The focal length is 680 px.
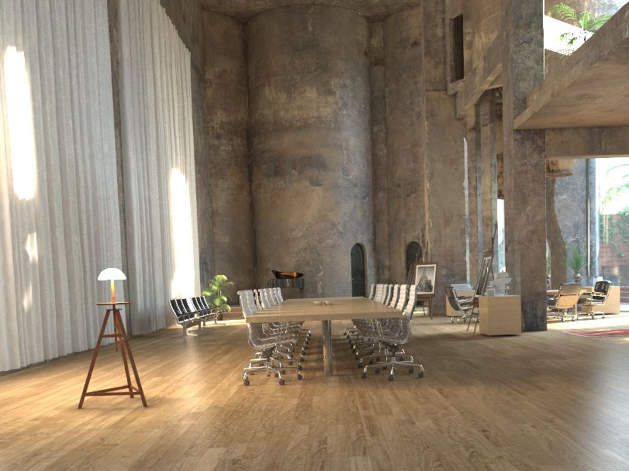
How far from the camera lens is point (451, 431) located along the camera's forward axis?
4617 mm

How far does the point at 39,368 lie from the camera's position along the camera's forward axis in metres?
9.73

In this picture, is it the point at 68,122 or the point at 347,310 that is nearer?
the point at 347,310

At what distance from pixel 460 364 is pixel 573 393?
2465 mm

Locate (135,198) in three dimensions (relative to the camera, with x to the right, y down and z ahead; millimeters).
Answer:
(-3964, -786, 15530)

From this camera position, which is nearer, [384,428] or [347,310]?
[384,428]

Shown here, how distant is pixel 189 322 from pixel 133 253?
1.95 m

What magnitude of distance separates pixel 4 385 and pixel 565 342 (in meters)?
8.05

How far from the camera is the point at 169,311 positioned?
58.6 ft

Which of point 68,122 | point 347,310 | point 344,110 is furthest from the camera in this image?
point 344,110

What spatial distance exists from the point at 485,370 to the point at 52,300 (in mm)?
6551

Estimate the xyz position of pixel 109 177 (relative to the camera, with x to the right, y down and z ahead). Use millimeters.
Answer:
(-4017, -1103, 13848)

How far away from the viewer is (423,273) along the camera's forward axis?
18.5 meters

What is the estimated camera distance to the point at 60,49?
37.8ft

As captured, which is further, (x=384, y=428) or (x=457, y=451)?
(x=384, y=428)

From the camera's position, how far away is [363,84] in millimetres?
28145

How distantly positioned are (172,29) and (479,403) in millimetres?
17706

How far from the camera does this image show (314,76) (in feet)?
88.8

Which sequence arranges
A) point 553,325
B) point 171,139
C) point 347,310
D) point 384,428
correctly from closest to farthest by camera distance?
point 384,428 < point 347,310 < point 553,325 < point 171,139

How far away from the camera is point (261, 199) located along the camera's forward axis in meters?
27.7

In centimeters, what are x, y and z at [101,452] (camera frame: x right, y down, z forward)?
(-142, 144, 443)

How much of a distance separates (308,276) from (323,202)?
292cm

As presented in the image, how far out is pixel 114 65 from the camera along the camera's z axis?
50.3ft
